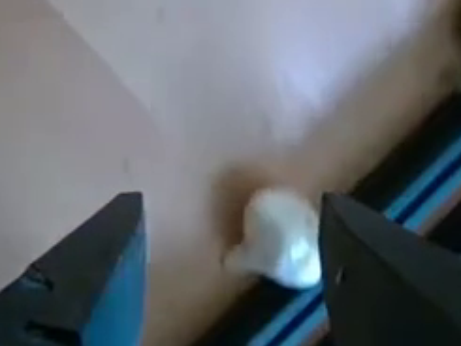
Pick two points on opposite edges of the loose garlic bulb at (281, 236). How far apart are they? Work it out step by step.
Physical size ≈ 3.5 cm
Edges: (269, 280), (294, 192)
Apparent size = √((294 − 269)² + (280 − 192)²) = 91 px
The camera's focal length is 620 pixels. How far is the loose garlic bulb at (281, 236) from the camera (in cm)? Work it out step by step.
Depth = focal length × physical size ÷ apparent size = 620 × 3.5 ÷ 91 = 23.8 cm
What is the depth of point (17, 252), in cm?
20.8
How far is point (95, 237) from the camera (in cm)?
8.6
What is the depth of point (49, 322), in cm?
6.3
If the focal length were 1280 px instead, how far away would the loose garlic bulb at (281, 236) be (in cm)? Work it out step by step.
Depth = focal length × physical size ÷ apparent size = 1280 × 3.5 ÷ 91 = 49.2 cm
